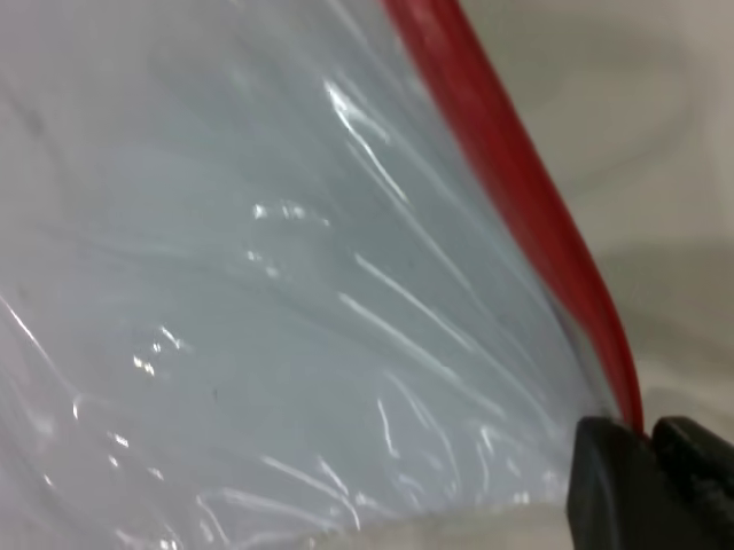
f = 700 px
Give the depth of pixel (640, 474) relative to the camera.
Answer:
Approximately 10.4 centimeters
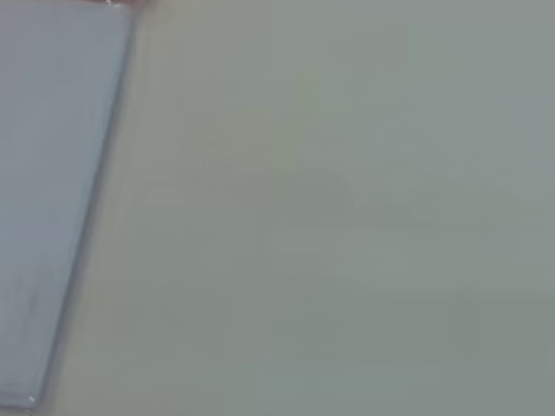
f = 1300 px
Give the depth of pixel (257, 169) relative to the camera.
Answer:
Approximately 59.4 centimeters
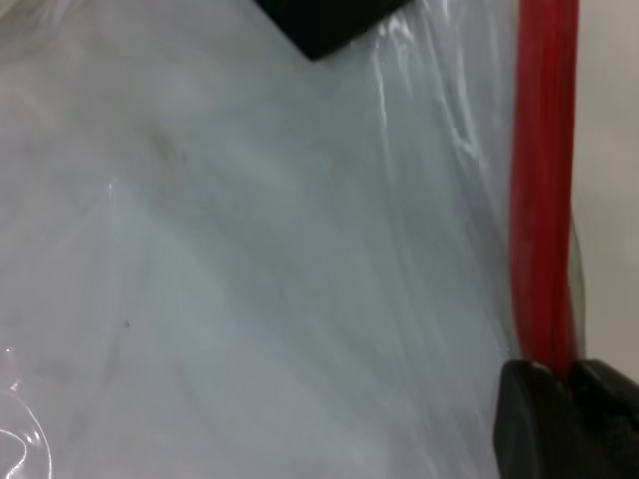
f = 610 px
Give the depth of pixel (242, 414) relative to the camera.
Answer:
Approximately 23.5 centimeters
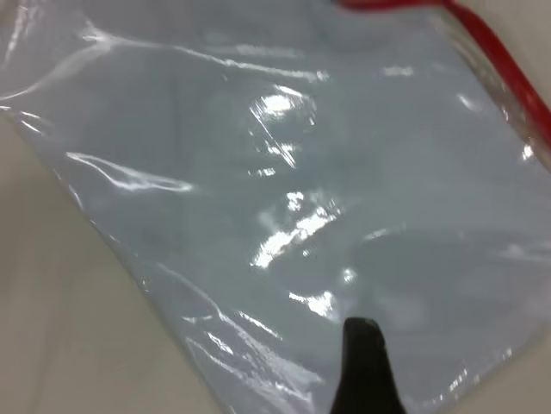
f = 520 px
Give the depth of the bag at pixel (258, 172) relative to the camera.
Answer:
Approximately 31.1 centimeters
